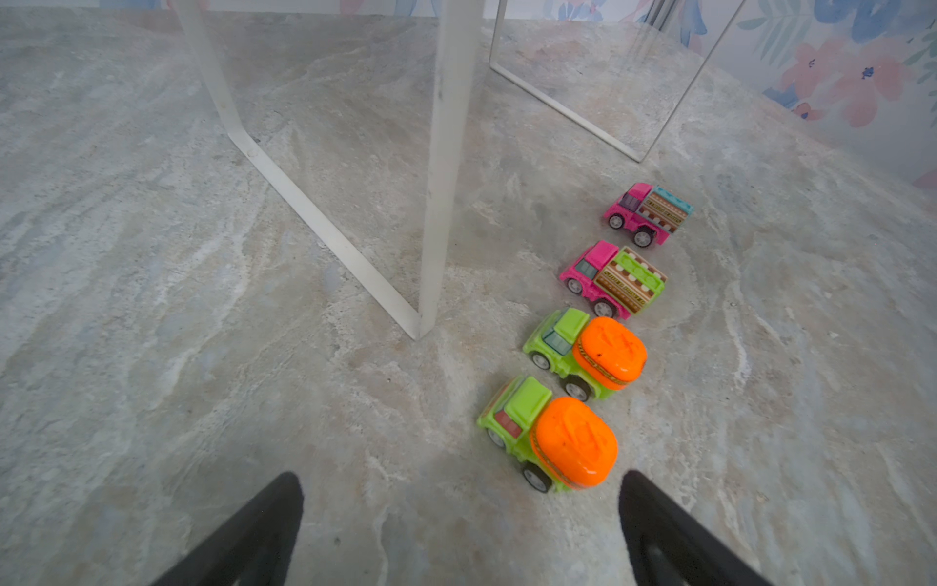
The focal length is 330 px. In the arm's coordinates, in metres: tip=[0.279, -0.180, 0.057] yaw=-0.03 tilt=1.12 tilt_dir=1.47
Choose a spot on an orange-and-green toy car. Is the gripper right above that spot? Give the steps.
Orange-and-green toy car: pixel (558, 438)
Where the gripper would land: (439, 513)
Error right in the image ~ 0.039 m
Error up in the image ~ 0.018 m
Image right, in the arm's axes = (cos(yaw), sin(yaw)) = (cos(-0.03), sin(-0.03)) = (1.000, -0.030)
Image up, in the arm's axes = (-sin(yaw), cos(yaw)) = (0.030, 1.000)
Move = error right * image right + error up * image up = 0.039 * (1.000, -0.030) + 0.018 * (0.030, 1.000) = (0.040, 0.017) m
New position = tip + move = (0.279, -0.180) + (0.040, 0.017) = (0.319, -0.163) m
Length of the move = sqrt(0.040**2 + 0.017**2) = 0.043 m
Lined up (within 0.02 m)? 0.043 >= 0.02, so no
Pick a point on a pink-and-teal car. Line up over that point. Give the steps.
Pink-and-teal car: pixel (649, 210)
Where the gripper would land: (439, 513)
Error right in the image ~ 0.143 m
Error up in the image ~ 0.170 m
Image right, in the arm's axes = (cos(yaw), sin(yaw)) = (cos(-0.03), sin(-0.03)) = (1.000, -0.030)
Image up, in the arm's axes = (-sin(yaw), cos(yaw)) = (0.030, 1.000)
Move = error right * image right + error up * image up = 0.143 * (1.000, -0.030) + 0.170 * (0.030, 1.000) = (0.148, 0.166) m
New position = tip + move = (0.279, -0.180) + (0.148, 0.166) = (0.427, -0.014) m
Length of the move = sqrt(0.148**2 + 0.166**2) = 0.222 m
Already lined up (within 0.02 m)? 0.222 >= 0.02, so no
